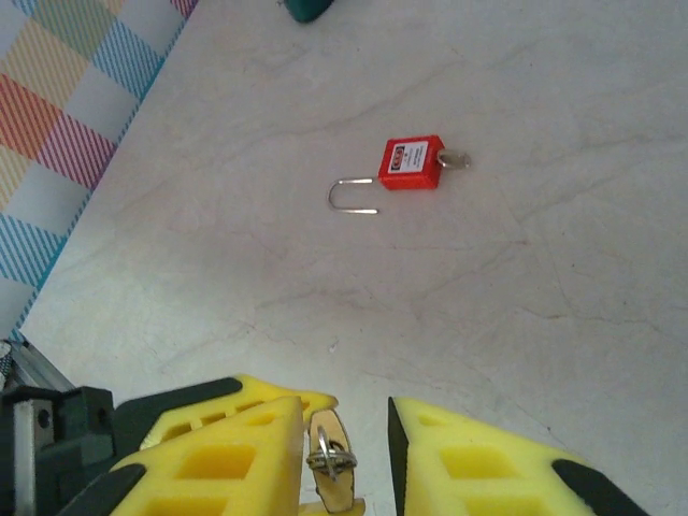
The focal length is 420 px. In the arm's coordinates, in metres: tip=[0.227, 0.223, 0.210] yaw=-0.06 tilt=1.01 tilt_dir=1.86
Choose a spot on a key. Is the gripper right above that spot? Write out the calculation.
Key: at (335, 457)
Where the gripper would land: (505, 449)
Error right in the image ≈ -0.025 m
Error up in the image ≈ -0.006 m
Image right, in the arm's axes = (cos(yaw), sin(yaw)) = (cos(-0.06), sin(-0.06)) = (0.998, -0.060)
Image up, in the arm's axes = (-sin(yaw), cos(yaw)) = (0.060, 0.998)
Move = error right * image right + error up * image up = -0.025 * (0.998, -0.060) + (-0.006) * (0.060, 0.998) = (-0.025, -0.004) m
Target = tip + move = (0.227, 0.223) + (-0.025, -0.004) = (0.202, 0.219) m
Length of the move = sqrt((-0.025)^2 + (-0.004)^2) = 0.025 m
Lined up (within 0.02 m)? 0.025 >= 0.02, so no
